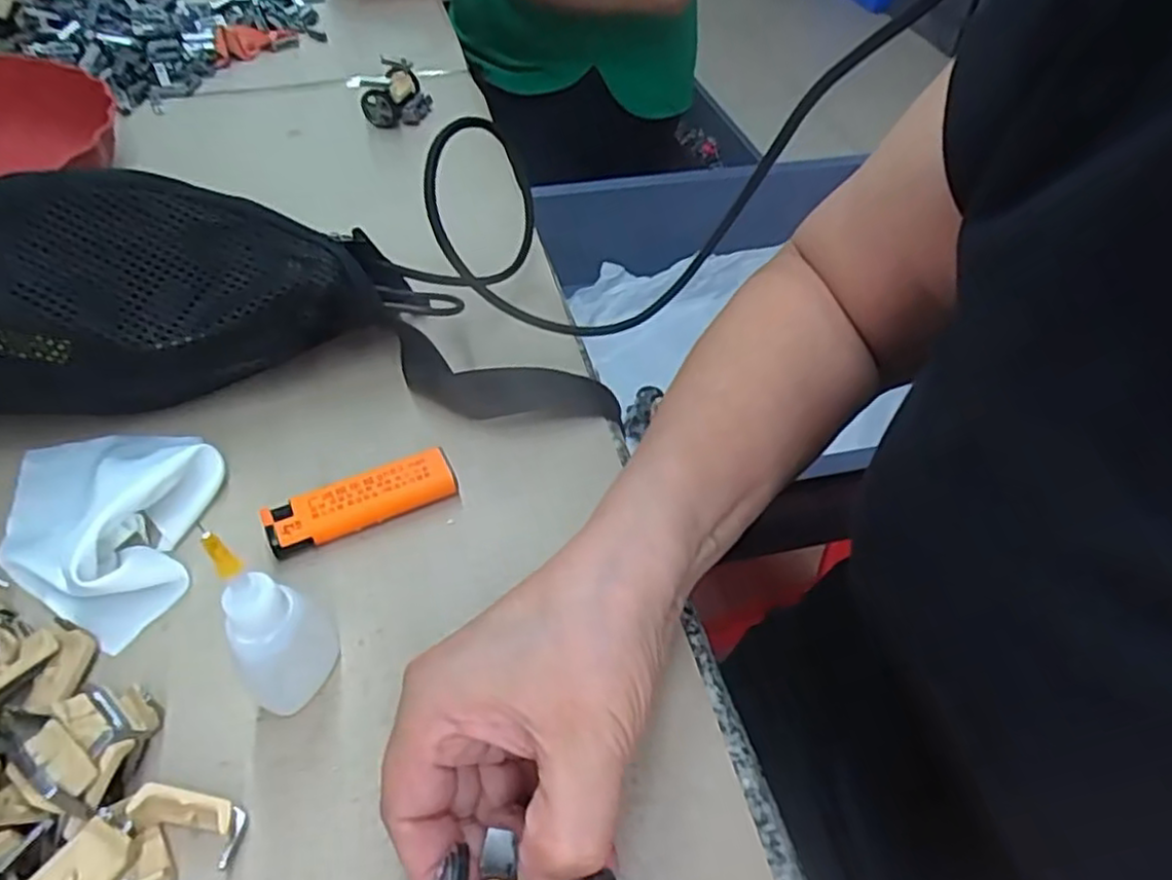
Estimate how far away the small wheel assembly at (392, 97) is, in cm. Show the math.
Edge pixels: (383, 56), (383, 129)
Real size ≈ 5.7 cm
Size in the image = 129 - 56 = 73 px
Focal length ≈ 730 px
Depth = focal length × real size / size in the image = 730 × 5.7 / 73 = 57.0 cm
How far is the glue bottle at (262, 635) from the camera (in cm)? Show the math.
Edge pixels: (215, 534), (275, 714)
Real size ≈ 6.3 cm
Size in the image = √((275 - 215)² + (714 - 534)²) = 190 px
Depth = focal length × real size / size in the image = 730 × 6.3 / 190 = 24.2 cm
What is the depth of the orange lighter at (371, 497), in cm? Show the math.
Edge pixels: (267, 537), (452, 468)
Real size ≈ 8.7 cm
Size in the image = √((452 - 267)² + (537 - 468)²) = 197 px
Depth = focal length × real size / size in the image = 730 × 8.7 / 197 = 32.2 cm
